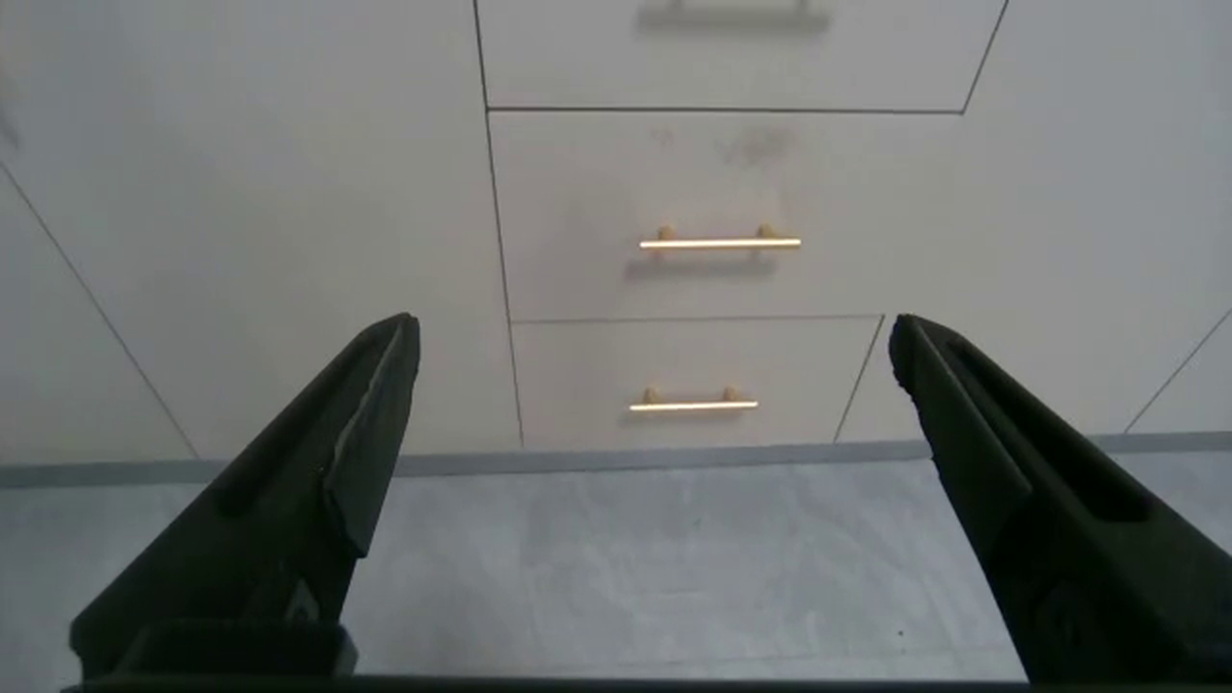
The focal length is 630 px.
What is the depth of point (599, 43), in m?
0.447
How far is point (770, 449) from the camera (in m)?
0.853
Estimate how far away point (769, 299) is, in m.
0.617
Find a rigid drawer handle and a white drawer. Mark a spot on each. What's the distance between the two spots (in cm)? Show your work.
Rigid drawer handle: at (734, 403), depth ≈ 69.7 cm
White drawer: at (836, 176), depth ≈ 53.3 cm
Offset in the image plane ≈ 21.6 cm
Depth offset = 69.7 - 53.3 = 16.4 cm
Straight-line distance = √(offset in the image plane² + depth offset²) = √(21.6² + 16.4²) = 27.1 cm
